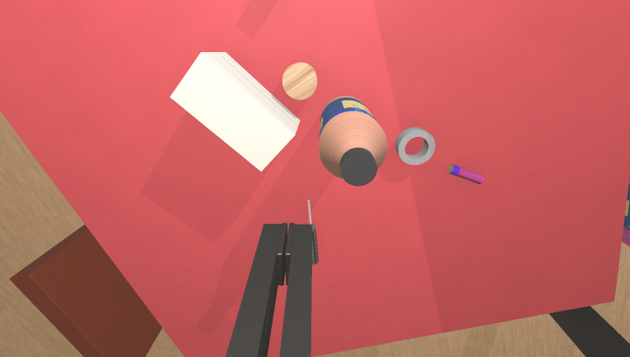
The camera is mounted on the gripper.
sideways and vertical correction to aim the gripper at the bottle in cm?
Answer:
Right by 4.4 centimetres, up by 0.0 centimetres
Is the block on the gripper's right or left side?
Answer:
Left
Is the battery on the left or right of the gripper as seen in the photo?
Answer:
Right
Measure the sideways offset of point (507, 36) from the jaws. Give it in cm.
Answer:
Right by 24.9 centimetres
